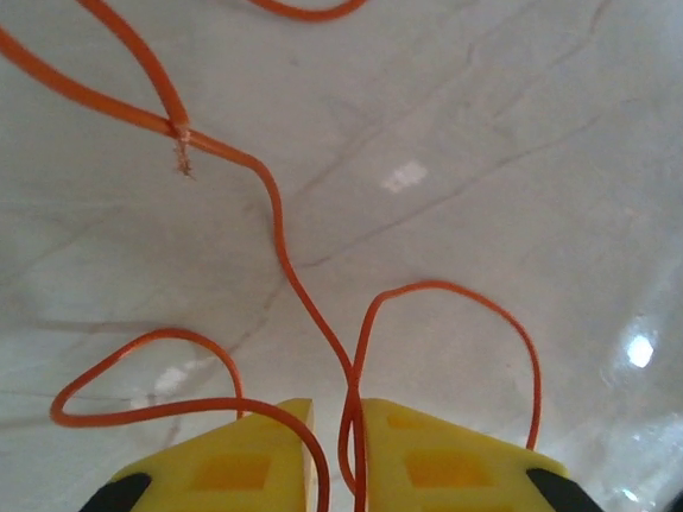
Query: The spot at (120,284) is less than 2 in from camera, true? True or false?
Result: False
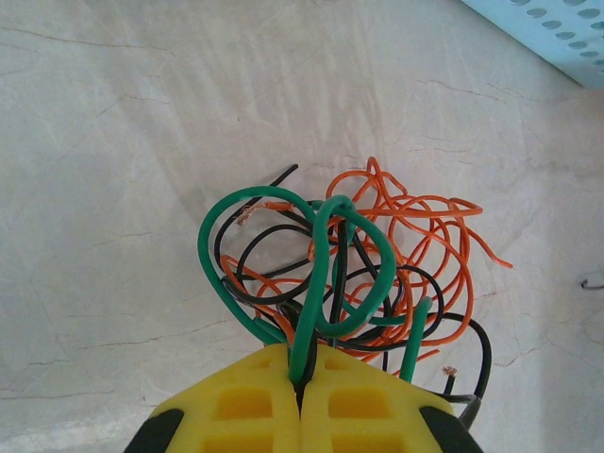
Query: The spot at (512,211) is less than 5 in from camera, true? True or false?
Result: False
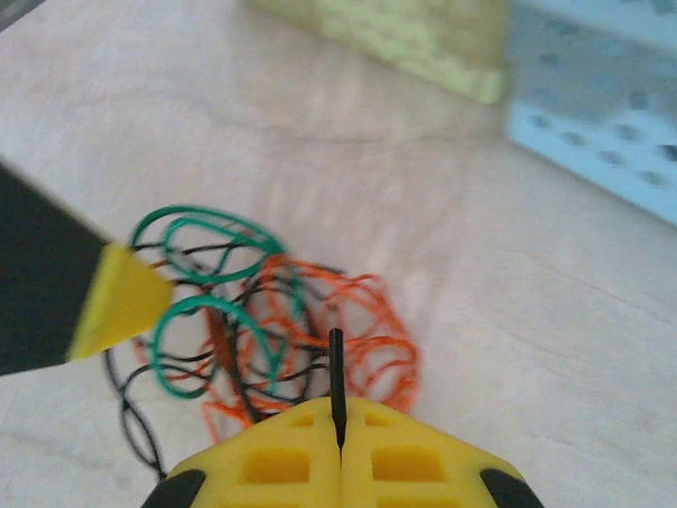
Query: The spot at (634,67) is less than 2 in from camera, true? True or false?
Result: False
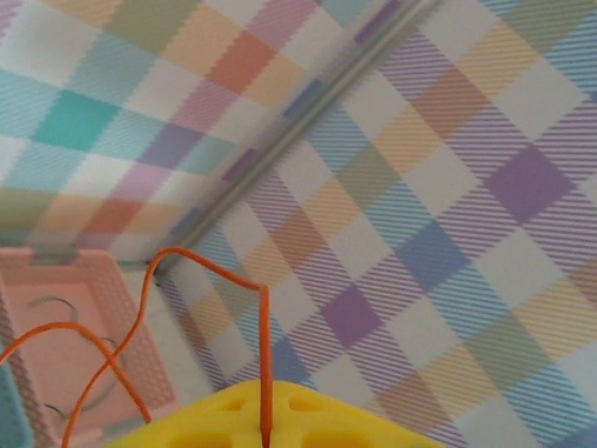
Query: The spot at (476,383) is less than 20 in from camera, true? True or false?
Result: False
